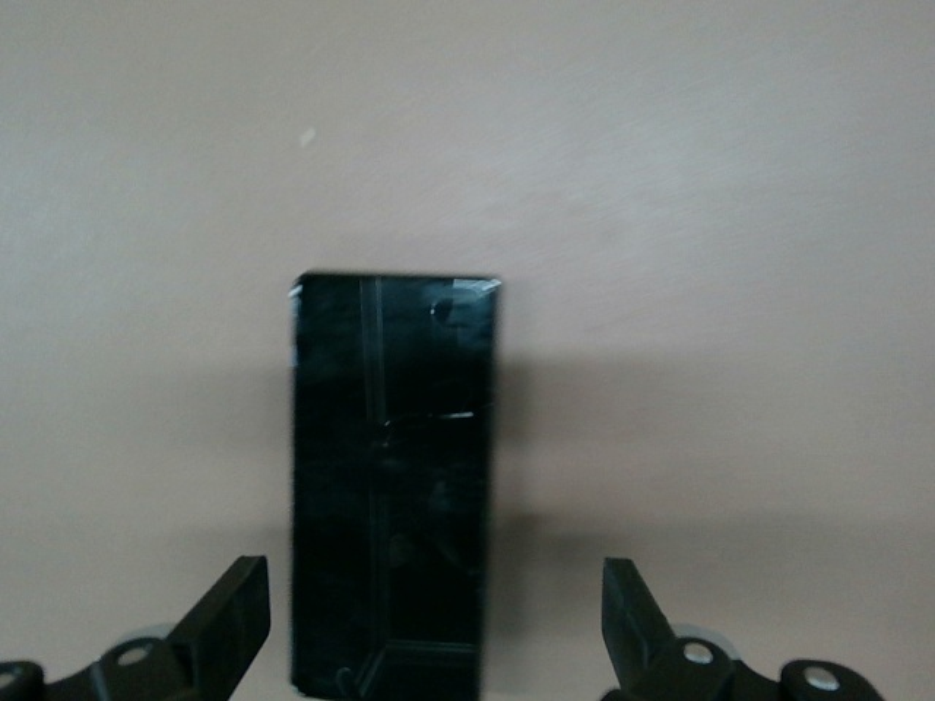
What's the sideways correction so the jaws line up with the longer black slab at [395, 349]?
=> Left 1.4 centimeters
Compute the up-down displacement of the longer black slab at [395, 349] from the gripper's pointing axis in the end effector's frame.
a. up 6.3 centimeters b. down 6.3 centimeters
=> a
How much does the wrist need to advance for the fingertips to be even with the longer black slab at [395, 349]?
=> 1.9 centimeters
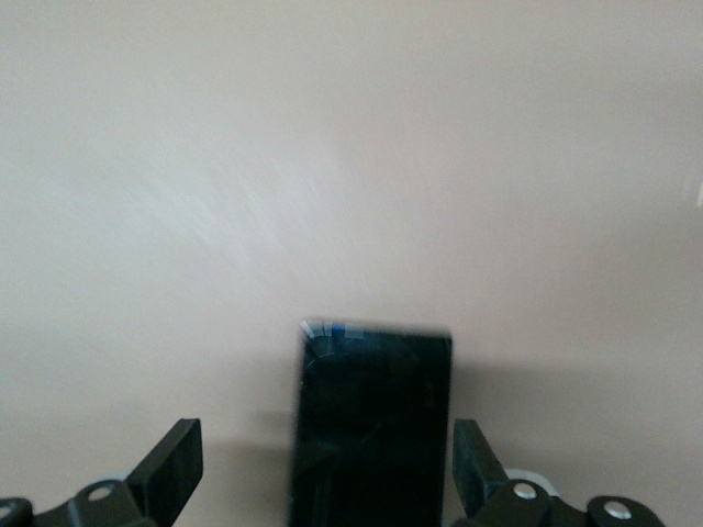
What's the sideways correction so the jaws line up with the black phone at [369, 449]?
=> Right 1.6 centimeters
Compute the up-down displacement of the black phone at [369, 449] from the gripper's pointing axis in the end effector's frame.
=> Down 0.8 centimeters
